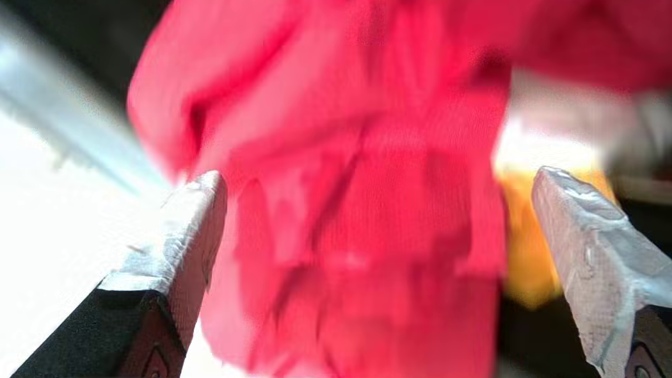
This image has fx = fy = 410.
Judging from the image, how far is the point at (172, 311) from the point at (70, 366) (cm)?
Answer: 2.0cm.
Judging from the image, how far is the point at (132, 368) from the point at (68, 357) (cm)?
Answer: 1.0cm.
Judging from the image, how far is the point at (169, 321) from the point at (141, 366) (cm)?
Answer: 1.1cm.
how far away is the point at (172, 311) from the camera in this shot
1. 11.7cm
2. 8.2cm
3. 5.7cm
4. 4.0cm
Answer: 2. 8.2cm
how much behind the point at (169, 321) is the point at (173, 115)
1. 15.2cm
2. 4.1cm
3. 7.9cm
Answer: 3. 7.9cm
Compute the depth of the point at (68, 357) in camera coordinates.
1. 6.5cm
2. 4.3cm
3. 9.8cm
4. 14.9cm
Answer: 1. 6.5cm
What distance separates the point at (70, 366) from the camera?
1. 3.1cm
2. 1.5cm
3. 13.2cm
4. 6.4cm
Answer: 4. 6.4cm
